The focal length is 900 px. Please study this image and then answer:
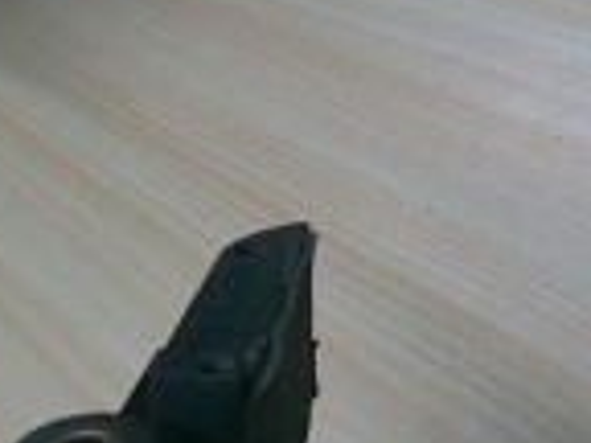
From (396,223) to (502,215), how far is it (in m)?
0.021

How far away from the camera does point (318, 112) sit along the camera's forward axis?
0.190 m

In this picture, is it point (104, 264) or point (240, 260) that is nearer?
point (240, 260)

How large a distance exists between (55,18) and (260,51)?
7.5cm

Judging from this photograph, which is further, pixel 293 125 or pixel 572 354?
pixel 293 125

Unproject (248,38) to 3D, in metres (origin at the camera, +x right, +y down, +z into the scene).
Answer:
(-0.010, -0.043, 0.214)

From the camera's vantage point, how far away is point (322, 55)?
0.653 ft

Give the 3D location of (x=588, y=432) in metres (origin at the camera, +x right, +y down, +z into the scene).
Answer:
(0.044, 0.031, 0.128)

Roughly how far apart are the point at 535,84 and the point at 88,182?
0.341 ft

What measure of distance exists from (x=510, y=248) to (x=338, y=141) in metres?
0.047

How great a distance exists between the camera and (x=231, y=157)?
19.4 cm

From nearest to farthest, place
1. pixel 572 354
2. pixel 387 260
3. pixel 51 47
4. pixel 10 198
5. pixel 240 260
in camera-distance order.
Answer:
pixel 240 260 → pixel 572 354 → pixel 387 260 → pixel 10 198 → pixel 51 47

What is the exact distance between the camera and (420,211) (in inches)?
6.45

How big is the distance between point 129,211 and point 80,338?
0.098 feet

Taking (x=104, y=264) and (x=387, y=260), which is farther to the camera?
(x=104, y=264)

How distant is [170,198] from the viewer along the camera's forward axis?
19.6 centimetres

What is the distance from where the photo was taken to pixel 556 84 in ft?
0.542

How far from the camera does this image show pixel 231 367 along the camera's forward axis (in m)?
0.071

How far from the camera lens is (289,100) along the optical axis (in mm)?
196

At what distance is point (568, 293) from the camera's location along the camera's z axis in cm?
14.1

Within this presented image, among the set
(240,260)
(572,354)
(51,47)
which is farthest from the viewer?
(51,47)

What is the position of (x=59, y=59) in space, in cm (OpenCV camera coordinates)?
(-6.0, -4.2, 24.3)

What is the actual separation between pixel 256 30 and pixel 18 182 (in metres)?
0.067
